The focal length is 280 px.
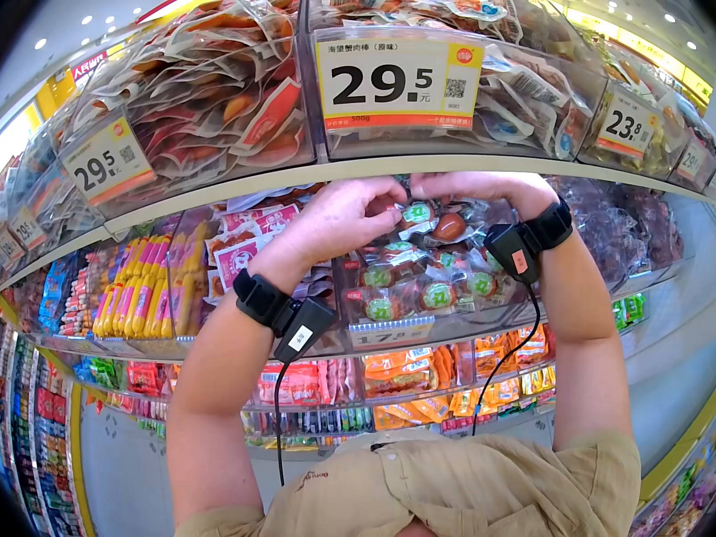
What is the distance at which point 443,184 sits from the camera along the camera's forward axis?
0.259 m

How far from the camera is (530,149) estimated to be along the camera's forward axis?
0.169 m

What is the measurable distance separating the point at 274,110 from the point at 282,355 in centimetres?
21.0

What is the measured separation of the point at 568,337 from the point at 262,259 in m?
0.329

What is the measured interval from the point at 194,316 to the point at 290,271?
0.725 feet

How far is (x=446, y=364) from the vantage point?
50.5 centimetres

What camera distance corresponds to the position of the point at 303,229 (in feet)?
0.797

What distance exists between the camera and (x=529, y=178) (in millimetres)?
213

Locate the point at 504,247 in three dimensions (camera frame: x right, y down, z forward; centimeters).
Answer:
(14.0, -2.0, 23.7)

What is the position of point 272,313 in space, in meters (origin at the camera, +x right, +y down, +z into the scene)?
(-0.079, 0.041, 0.242)

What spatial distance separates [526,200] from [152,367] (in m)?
0.822

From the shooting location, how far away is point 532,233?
23.1 centimetres

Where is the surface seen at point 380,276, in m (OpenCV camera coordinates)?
(0.024, 0.008, 0.296)

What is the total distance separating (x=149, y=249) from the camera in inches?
15.75

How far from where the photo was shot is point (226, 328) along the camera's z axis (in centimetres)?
22.6

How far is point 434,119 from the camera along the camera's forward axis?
0.469 ft

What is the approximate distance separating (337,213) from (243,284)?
106 mm

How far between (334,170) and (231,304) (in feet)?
0.489
